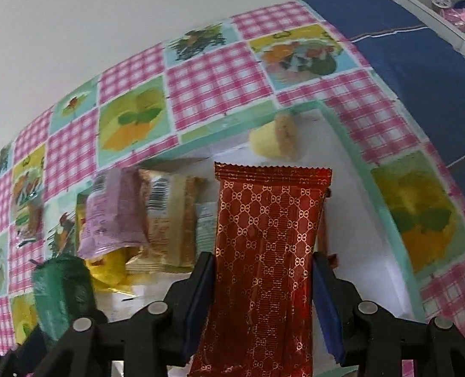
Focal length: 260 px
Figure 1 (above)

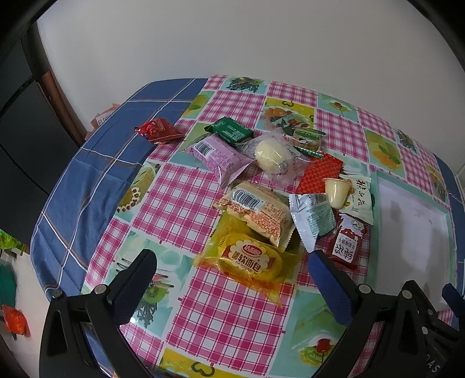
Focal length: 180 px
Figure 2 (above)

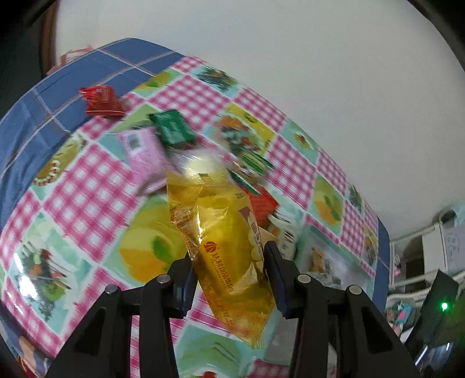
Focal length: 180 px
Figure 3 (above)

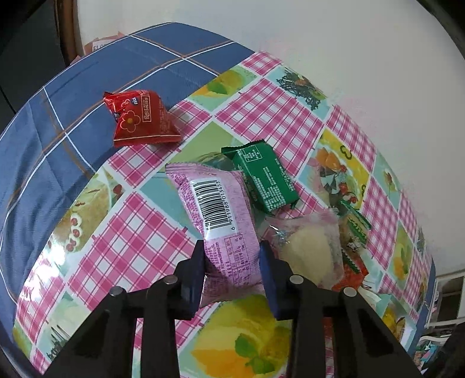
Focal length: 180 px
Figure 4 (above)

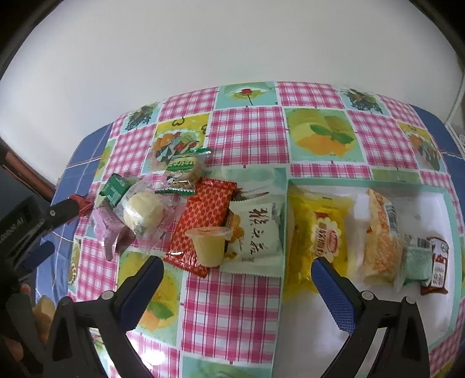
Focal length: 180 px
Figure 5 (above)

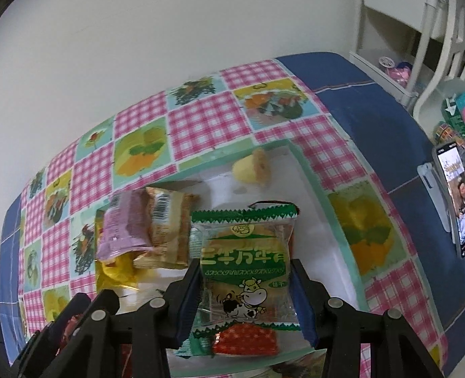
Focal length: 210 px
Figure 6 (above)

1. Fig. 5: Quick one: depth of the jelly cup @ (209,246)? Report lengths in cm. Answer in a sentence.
Seen from the camera, the jelly cup @ (209,246) lies at a depth of 17.2 centimeters.
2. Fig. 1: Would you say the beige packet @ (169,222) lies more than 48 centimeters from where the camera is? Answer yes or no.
no
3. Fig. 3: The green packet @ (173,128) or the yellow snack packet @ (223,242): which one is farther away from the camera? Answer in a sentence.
Of the green packet @ (173,128) and the yellow snack packet @ (223,242), the one sitting further away is the green packet.
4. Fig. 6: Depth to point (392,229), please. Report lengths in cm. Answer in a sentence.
Point (392,229) has a depth from the camera of 19.6 centimeters.
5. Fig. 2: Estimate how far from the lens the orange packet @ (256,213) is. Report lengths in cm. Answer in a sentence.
The camera sees the orange packet @ (256,213) at a depth of 20.2 centimeters.
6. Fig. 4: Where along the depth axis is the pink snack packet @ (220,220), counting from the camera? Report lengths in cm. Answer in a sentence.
The range from the camera to the pink snack packet @ (220,220) is 10.8 centimeters.
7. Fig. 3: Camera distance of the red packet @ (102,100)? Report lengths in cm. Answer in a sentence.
The depth of the red packet @ (102,100) is 19.0 centimeters.
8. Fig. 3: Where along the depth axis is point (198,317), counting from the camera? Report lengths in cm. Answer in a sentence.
Point (198,317) has a depth from the camera of 18.5 centimeters.
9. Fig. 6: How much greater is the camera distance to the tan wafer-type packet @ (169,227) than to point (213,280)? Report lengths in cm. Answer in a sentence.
How much farther the tan wafer-type packet @ (169,227) is than point (213,280) from the camera: 10.7 centimeters.
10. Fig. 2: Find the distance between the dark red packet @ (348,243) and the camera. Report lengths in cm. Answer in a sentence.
The dark red packet @ (348,243) is at a depth of 19.0 centimeters.
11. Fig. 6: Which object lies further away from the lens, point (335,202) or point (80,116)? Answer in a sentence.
Of point (335,202) and point (80,116), the one sitting further away is point (80,116).
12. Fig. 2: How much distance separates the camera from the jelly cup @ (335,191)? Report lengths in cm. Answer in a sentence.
Seen from the camera, the jelly cup @ (335,191) lies at a depth of 21.5 centimeters.
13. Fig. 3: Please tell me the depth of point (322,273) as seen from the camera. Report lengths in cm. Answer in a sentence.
The depth of point (322,273) is 25.4 centimeters.
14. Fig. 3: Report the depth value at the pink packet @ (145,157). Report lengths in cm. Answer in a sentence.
The distance between the lens and the pink packet @ (145,157) is 19.6 centimeters.
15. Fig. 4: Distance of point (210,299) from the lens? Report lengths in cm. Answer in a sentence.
The distance between the lens and point (210,299) is 10.0 centimeters.
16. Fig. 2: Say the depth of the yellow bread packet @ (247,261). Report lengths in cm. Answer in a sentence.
The distance between the lens and the yellow bread packet @ (247,261) is 17.2 centimeters.
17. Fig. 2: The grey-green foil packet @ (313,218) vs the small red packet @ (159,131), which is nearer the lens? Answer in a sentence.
Between the grey-green foil packet @ (313,218) and the small red packet @ (159,131), the lens is nearest to the grey-green foil packet.
